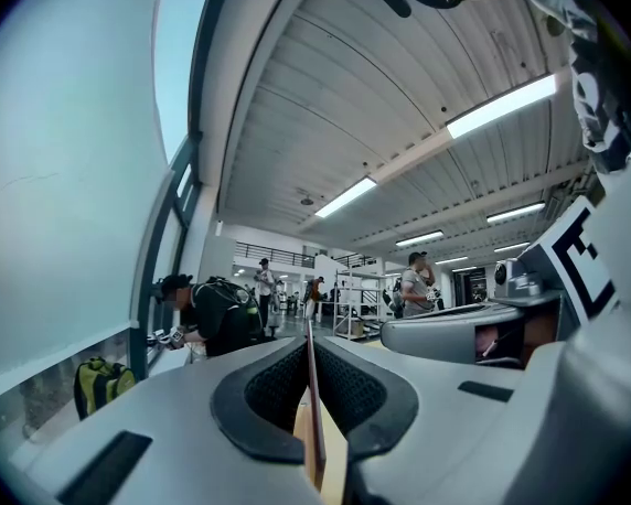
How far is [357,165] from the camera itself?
2129 mm

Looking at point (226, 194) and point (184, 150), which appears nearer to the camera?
point (184, 150)

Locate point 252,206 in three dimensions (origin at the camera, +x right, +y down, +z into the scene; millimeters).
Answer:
(-1297, -949, 3242)

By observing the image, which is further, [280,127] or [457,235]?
[457,235]

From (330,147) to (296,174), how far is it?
2.326 ft

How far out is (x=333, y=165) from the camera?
2.168m

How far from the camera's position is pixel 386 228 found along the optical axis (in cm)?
402.3

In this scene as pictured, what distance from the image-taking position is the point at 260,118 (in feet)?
4.813

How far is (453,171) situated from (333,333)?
13.952 feet

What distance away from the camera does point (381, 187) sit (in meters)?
2.553

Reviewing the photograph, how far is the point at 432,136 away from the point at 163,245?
306.8 centimetres

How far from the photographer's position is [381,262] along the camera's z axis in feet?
16.253

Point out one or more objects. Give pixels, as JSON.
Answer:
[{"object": "card stand", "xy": [312, 395]}]

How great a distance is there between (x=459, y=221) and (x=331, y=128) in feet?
11.848

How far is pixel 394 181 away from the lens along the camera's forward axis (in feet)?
7.790

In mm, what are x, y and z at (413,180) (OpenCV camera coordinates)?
(1509, -1120, 2286)

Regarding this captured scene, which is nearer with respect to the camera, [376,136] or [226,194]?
[376,136]

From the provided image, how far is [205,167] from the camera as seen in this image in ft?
5.785
